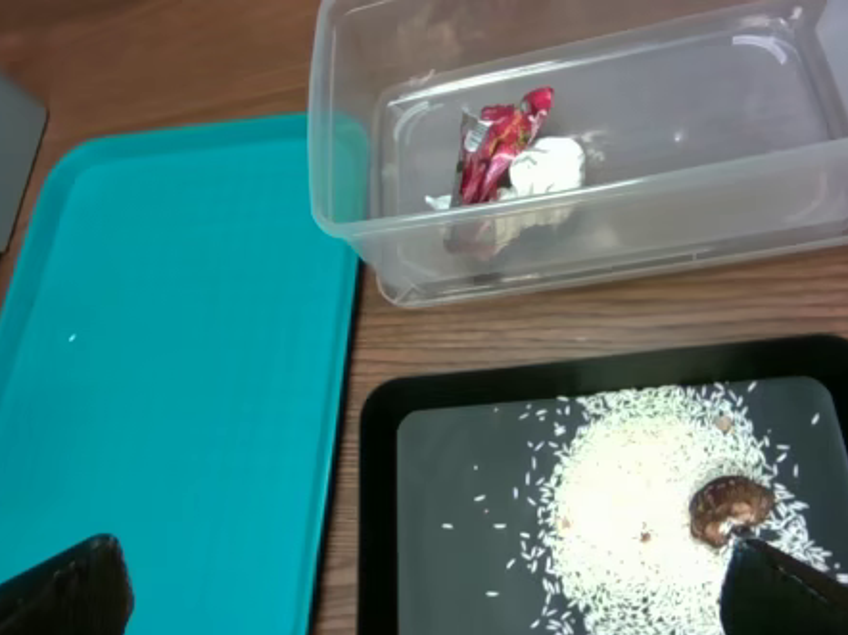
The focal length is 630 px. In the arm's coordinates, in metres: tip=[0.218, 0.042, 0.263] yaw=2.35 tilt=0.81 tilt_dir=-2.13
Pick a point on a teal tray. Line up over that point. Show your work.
Teal tray: pixel (152, 423)
Where the gripper would land: (540, 573)
Gap right in the image ≈ -0.270 m
Gap up in the image ≈ 0.098 m
Image right, in the arm's axes = (cos(yaw), sin(yaw)) = (cos(2.35), sin(2.35)) = (-0.703, 0.711)
Image up, in the arm's axes = (-sin(yaw), cos(yaw)) = (-0.711, -0.703)
Move = gap right * image right + gap up * image up = -0.270 * (-0.703, 0.711) + 0.098 * (-0.711, -0.703) = (0.120, -0.261) m
Target = tip + move = (0.218, 0.042) + (0.120, -0.261) = (0.338, -0.219) m
Distance to move = sqrt(0.120^2 + (-0.261)^2) = 0.287 m
Lined up to begin with (within 0.02 m)? 0.287 >= 0.02, so no
